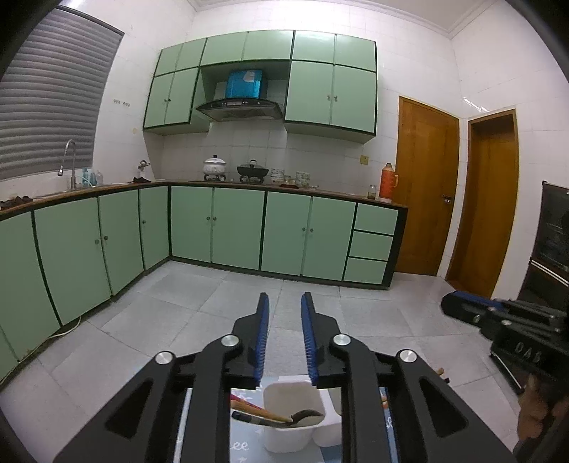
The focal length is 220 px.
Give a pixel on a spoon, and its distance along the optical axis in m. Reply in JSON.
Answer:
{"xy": [305, 414], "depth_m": 0.190}

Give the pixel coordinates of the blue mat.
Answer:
(245,445)

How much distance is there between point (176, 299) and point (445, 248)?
114.99 inches

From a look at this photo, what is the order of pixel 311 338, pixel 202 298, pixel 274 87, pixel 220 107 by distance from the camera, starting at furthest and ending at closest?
1. pixel 274 87
2. pixel 220 107
3. pixel 202 298
4. pixel 311 338

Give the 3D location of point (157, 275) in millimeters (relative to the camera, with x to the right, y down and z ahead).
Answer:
(-1119, 287, 1669)

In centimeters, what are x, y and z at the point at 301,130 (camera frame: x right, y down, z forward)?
(15.3, -105.6, 186.3)

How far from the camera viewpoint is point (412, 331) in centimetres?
127.1

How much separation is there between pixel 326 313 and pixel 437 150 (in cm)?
217.7

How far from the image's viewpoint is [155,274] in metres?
1.679

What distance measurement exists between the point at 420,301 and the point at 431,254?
88.7 centimetres

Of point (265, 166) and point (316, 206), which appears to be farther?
point (265, 166)

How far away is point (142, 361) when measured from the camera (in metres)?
0.800

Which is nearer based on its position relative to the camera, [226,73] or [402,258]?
[226,73]

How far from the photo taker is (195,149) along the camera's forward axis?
221.2 centimetres

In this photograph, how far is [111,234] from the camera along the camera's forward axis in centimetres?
112.7

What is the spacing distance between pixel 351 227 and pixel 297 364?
1.151 meters

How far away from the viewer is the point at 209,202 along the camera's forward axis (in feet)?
5.923

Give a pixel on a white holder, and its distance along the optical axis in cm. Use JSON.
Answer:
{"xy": [293, 395], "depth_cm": 22.6}

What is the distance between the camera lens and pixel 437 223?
2135 mm

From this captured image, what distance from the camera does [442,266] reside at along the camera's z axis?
2224 millimetres
